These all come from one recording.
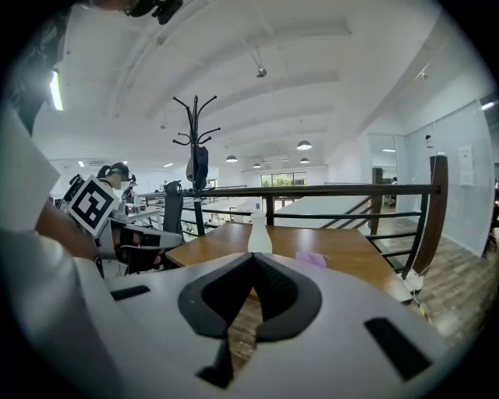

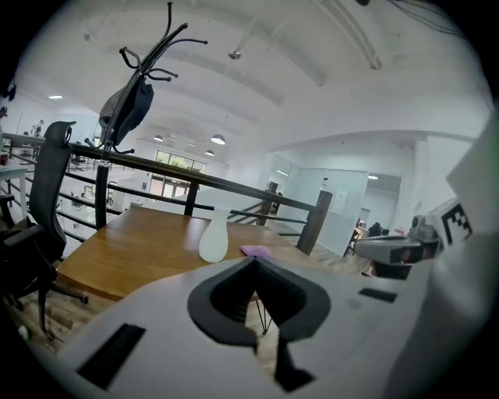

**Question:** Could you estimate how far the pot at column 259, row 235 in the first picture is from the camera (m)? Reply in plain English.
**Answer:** I'd estimate 0.430 m.

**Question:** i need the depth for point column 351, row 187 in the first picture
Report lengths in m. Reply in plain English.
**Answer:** Depth: 0.704 m.

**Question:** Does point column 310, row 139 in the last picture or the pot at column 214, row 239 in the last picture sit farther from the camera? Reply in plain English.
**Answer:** Point column 310, row 139 in the last picture is the farther one.

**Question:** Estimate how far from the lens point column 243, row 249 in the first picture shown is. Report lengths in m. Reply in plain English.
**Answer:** That's 0.576 m.

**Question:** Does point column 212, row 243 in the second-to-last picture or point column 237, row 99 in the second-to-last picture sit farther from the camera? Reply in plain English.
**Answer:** point column 237, row 99 in the second-to-last picture

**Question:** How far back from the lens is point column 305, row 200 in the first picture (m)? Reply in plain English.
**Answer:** Close to 2.179 m.

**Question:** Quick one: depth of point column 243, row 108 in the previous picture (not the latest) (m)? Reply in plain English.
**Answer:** It's 3.436 m away.

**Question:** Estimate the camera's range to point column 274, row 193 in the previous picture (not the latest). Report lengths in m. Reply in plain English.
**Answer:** The depth is 0.935 m.

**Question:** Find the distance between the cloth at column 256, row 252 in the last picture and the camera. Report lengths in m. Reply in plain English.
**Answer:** The cloth at column 256, row 252 in the last picture sits about 0.507 m away.

